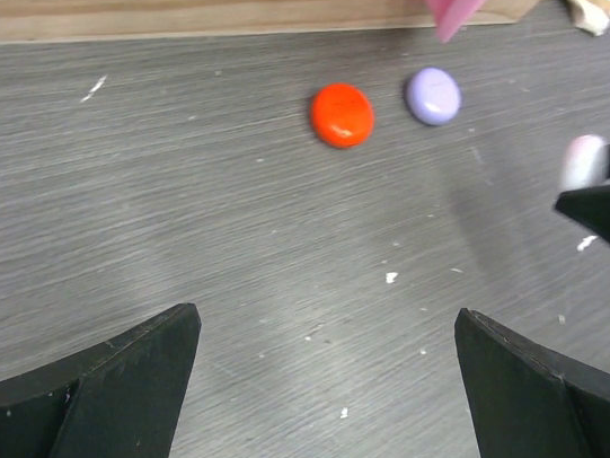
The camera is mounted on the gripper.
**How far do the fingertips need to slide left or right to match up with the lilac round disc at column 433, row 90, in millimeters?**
right: 86 millimeters

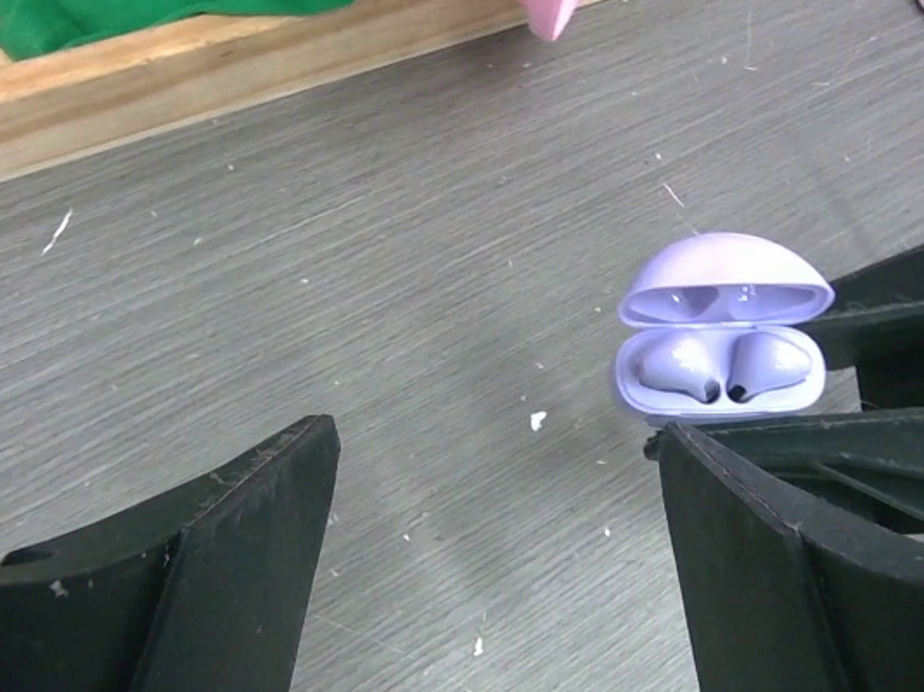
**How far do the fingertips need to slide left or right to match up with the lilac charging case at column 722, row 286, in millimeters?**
right: 48 millimeters

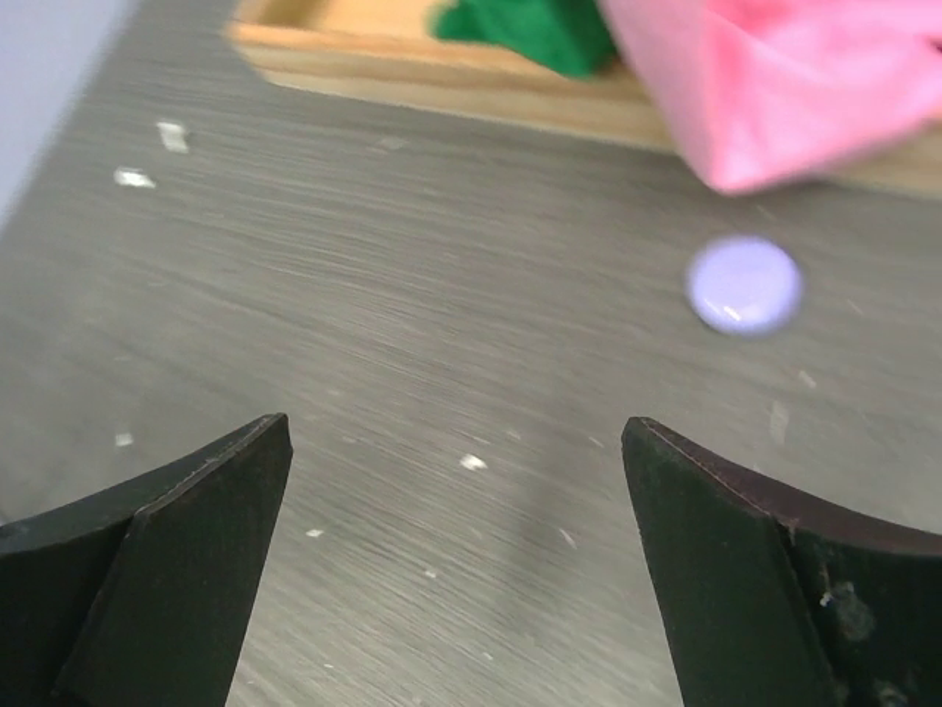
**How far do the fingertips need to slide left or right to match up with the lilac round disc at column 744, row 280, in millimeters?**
right: 136 millimeters

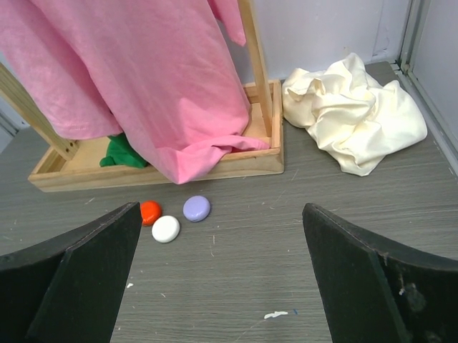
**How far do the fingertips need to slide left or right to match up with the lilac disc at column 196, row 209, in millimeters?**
left: 48 millimeters

